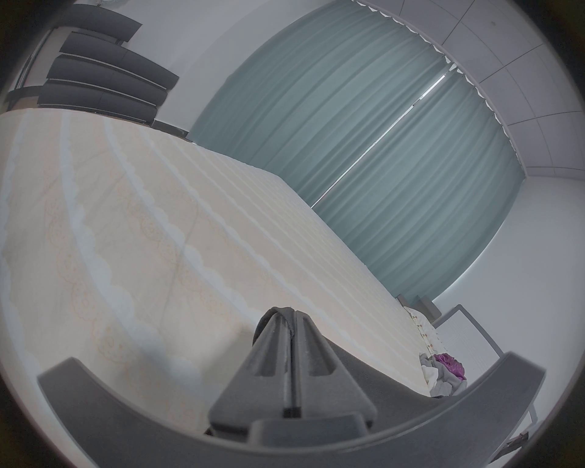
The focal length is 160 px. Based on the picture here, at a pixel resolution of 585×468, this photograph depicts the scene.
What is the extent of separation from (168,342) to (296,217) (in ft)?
1.701

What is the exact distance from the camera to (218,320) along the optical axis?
0.107m

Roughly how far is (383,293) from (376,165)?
1012mm

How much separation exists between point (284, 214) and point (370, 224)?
1090 millimetres

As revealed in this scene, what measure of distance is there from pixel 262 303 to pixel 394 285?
1.685 m

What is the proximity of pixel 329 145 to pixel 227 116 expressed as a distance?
3.576 ft

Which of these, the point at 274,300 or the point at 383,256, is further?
the point at 383,256

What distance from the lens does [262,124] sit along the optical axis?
1.292 metres

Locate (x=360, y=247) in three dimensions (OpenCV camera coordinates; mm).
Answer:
(623, 126, 1366)

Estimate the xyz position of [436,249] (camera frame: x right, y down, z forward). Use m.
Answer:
(1.412, 0.157, 1.208)

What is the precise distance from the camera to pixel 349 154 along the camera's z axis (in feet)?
3.959

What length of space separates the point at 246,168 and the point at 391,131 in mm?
1315

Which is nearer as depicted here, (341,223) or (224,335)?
(224,335)

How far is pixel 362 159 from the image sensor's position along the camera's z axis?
119.5cm

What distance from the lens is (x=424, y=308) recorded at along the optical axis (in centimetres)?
125.3

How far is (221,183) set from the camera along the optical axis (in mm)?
296

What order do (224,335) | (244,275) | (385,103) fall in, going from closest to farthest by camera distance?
1. (224,335)
2. (244,275)
3. (385,103)

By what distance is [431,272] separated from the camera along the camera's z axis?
4.167 feet

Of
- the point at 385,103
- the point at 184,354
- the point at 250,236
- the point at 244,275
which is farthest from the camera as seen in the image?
the point at 385,103

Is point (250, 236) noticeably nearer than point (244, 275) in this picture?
No

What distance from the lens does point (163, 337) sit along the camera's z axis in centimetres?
6.9

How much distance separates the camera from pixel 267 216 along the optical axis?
34.8cm

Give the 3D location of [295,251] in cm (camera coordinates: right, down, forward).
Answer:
(0.8, 3.6, 32.1)
